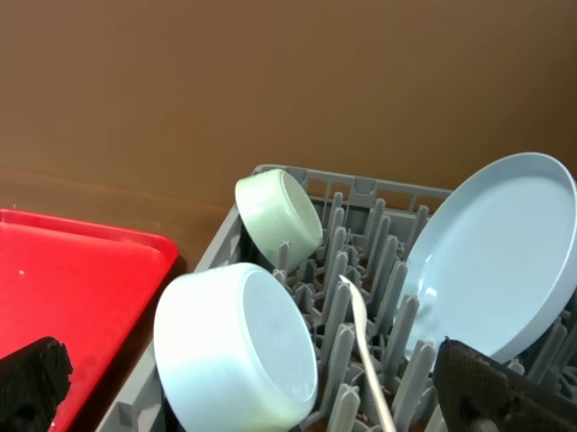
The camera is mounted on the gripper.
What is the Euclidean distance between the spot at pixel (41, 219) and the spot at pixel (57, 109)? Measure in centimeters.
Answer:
22.8 cm
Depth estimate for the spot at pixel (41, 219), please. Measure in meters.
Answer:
0.494 m
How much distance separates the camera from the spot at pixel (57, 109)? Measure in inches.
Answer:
24.3 in
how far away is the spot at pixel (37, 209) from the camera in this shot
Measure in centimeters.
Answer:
53.9 cm
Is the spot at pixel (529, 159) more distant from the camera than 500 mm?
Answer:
no
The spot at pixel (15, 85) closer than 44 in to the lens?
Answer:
yes
